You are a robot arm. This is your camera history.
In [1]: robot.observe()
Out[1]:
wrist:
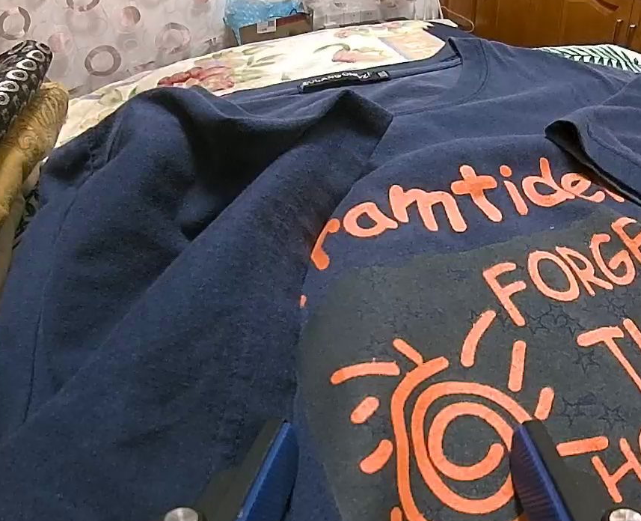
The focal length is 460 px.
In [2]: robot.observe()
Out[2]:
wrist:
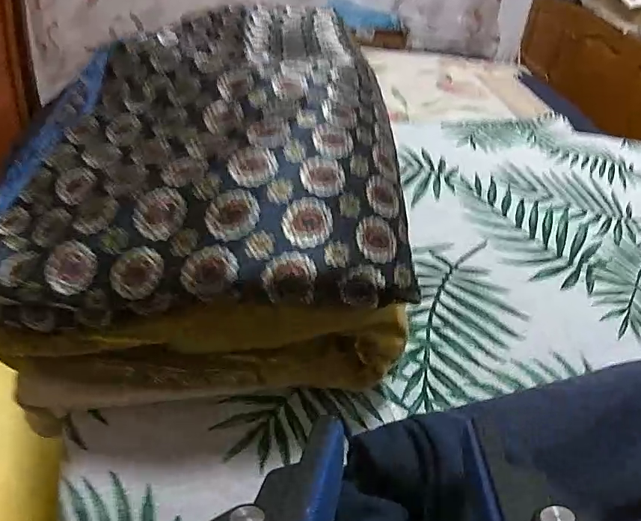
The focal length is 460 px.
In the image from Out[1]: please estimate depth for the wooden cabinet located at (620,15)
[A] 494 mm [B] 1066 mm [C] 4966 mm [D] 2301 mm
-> B
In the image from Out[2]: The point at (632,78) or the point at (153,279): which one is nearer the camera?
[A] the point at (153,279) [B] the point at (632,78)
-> A
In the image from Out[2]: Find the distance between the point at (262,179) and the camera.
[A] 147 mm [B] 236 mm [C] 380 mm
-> A
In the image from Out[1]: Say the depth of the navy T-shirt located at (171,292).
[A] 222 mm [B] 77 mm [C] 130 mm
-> C
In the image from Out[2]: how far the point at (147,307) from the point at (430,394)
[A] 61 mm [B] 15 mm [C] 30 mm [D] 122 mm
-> D
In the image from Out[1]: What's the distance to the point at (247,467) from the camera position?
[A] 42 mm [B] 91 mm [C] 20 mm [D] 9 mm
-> B
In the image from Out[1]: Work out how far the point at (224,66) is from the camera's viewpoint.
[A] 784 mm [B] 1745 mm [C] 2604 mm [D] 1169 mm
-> D
